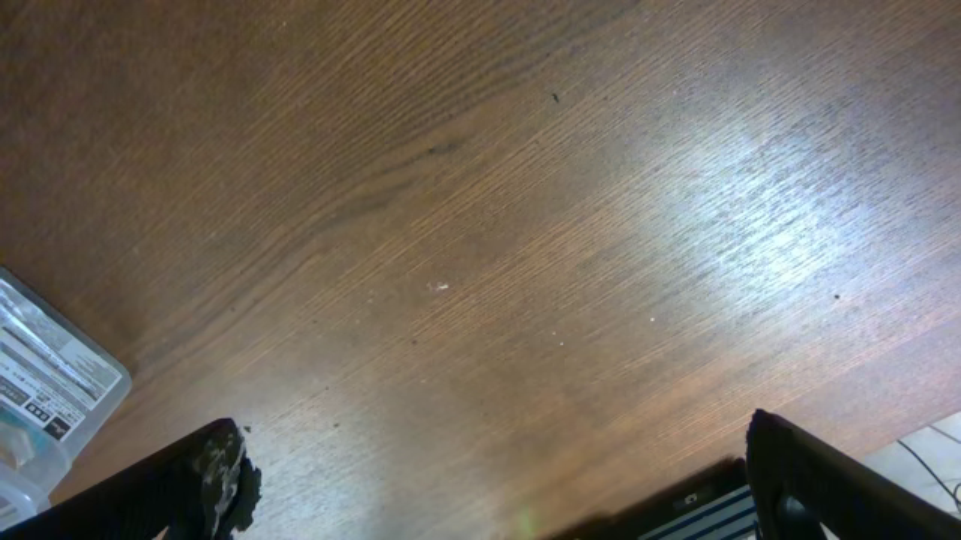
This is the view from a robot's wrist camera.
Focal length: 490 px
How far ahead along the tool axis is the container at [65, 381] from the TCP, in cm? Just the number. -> 14.3
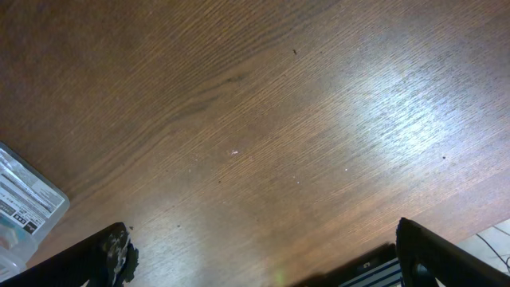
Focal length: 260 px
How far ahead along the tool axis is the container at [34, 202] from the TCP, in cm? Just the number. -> 14.3
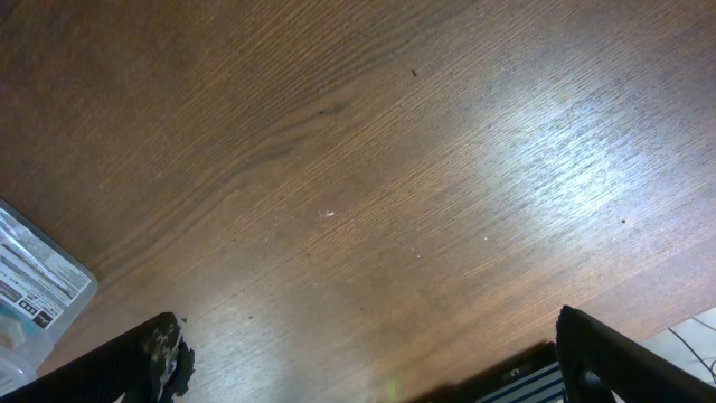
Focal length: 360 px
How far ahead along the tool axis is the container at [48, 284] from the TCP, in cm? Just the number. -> 14.3
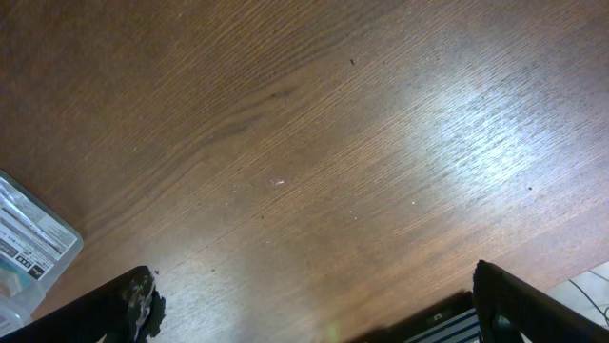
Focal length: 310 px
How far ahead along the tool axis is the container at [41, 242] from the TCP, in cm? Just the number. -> 14.3
